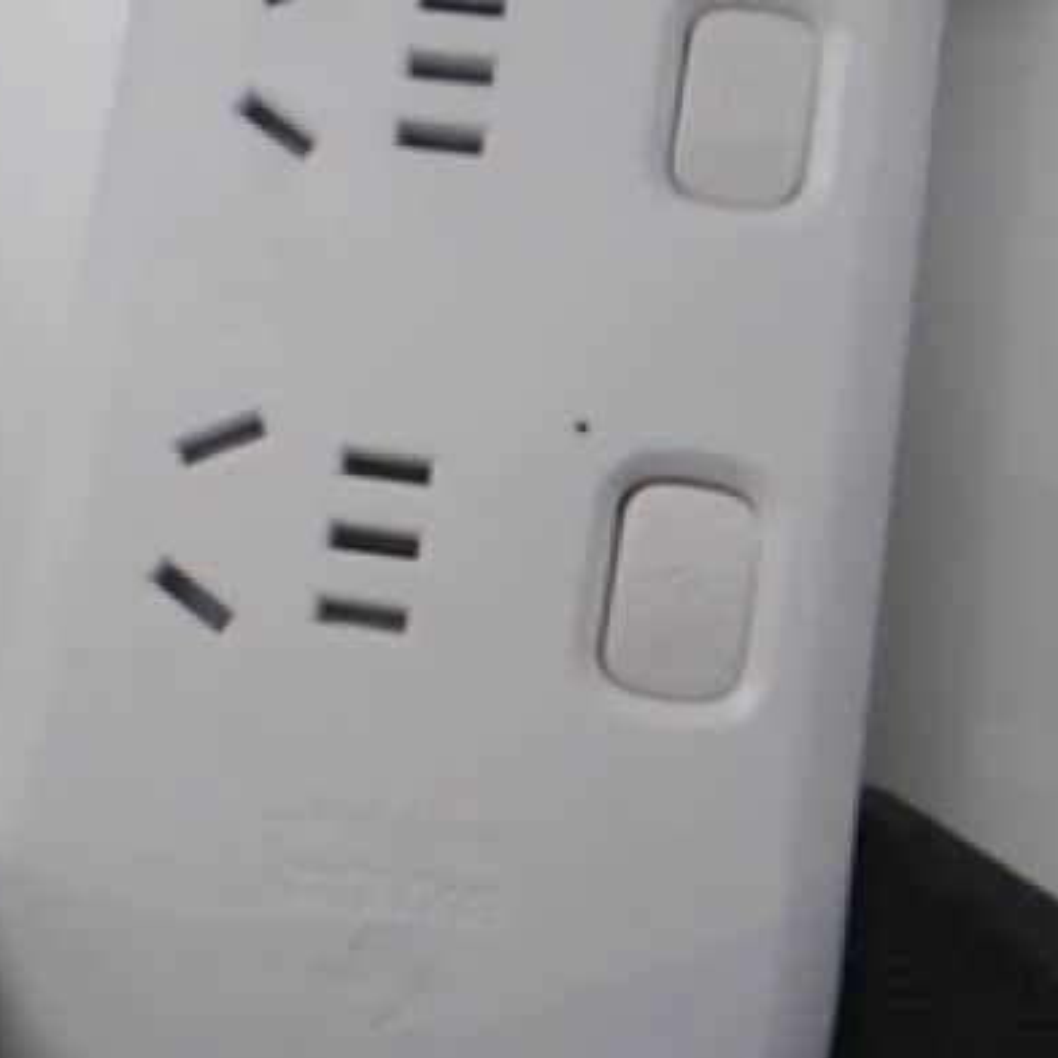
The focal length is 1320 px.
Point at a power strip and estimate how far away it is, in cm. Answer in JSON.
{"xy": [419, 732], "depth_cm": 10.3}
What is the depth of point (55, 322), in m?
0.150
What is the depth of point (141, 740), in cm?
10.4
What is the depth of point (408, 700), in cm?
10.3
